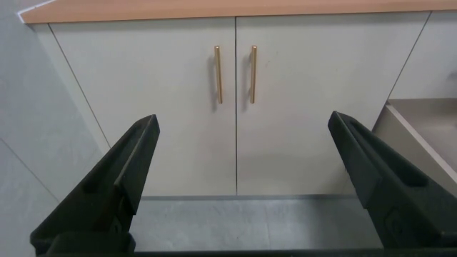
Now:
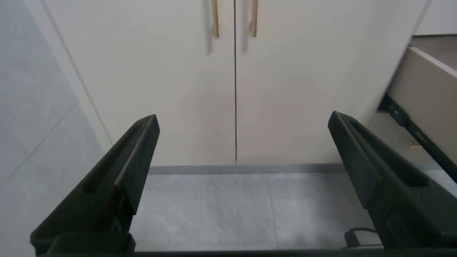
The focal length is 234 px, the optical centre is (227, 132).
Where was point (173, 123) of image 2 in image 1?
[181, 163]
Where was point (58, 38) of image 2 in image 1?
[83, 101]
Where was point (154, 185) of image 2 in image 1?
[162, 211]
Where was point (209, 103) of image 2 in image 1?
[213, 148]
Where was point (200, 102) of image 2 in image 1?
[205, 147]
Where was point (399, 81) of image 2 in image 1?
[378, 133]
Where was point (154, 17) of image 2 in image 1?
[167, 86]
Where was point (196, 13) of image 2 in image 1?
[203, 83]
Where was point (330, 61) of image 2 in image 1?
[319, 117]
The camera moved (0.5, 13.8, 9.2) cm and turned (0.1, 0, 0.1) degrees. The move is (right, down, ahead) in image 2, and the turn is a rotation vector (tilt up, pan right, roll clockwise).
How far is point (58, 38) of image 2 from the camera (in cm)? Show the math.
In image 1: (83, 101)
Lens distortion: small
Without the rotation = (83, 101) rotated by (-0.1, 0, -0.1) degrees = (83, 102)
Disparity in y = 102 − 38 = 64 px
Pixels from centre = 102 − 132 = -30 px
Depth = (focal length × move down − pixels from centre × move ahead) / disparity = (234 × 13.8 − (-30) × 9.2) / 64 = (3229.2 − (-276)) / 64 = 3505.2 / 64 = 54.8 cm
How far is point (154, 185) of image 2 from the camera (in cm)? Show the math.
In image 1: (162, 211)
Lens distortion: small
Without the rotation = (162, 211) rotated by (-0.1, 0, -0.1) degrees = (162, 212)
Disparity in y = 212 − 185 = 27 px
Pixels from centre = 212 − 132 = 80 px
Depth = (focal length × move down − pixels from centre × move ahead) / disparity = (234 × 13.8 − 80 × 9.2) / 27 = (3229.2 − 736) / 27 = 2493.2 / 27 = 92.3 cm
